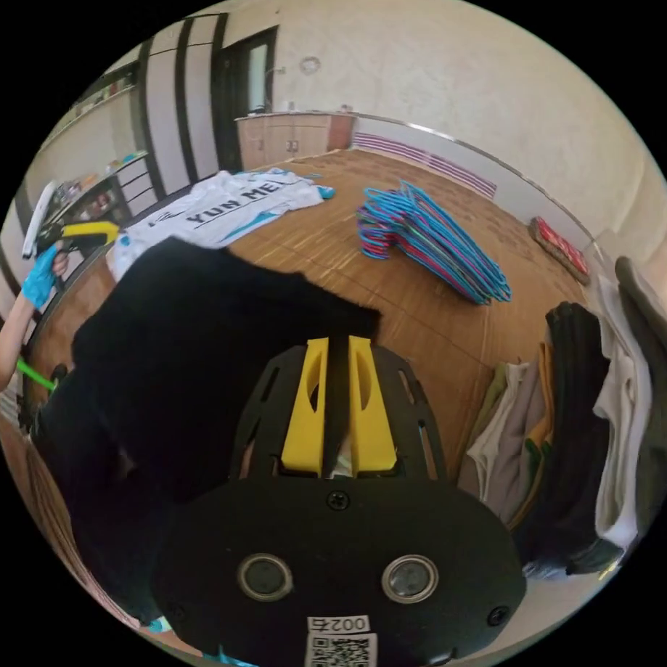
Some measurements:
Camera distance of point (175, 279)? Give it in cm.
About 29.8 cm from the camera.
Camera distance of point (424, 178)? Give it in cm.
About 104.9 cm from the camera.
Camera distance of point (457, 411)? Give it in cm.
About 27.6 cm from the camera.
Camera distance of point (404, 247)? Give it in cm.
About 46.4 cm from the camera.
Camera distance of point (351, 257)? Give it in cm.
About 43.9 cm from the camera.
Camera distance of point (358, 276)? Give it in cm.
About 40.5 cm from the camera.
